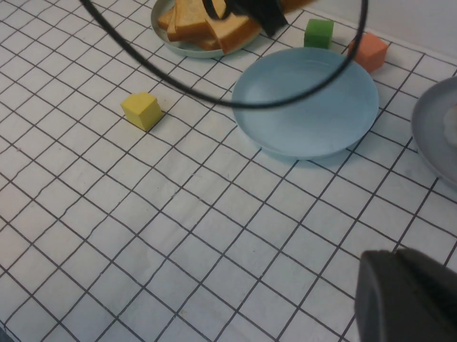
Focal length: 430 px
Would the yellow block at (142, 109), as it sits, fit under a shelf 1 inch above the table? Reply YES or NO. NO
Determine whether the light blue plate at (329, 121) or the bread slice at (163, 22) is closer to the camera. the light blue plate
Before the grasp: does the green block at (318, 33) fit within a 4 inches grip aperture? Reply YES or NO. YES
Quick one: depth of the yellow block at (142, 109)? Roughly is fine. It's about 22 inches away.
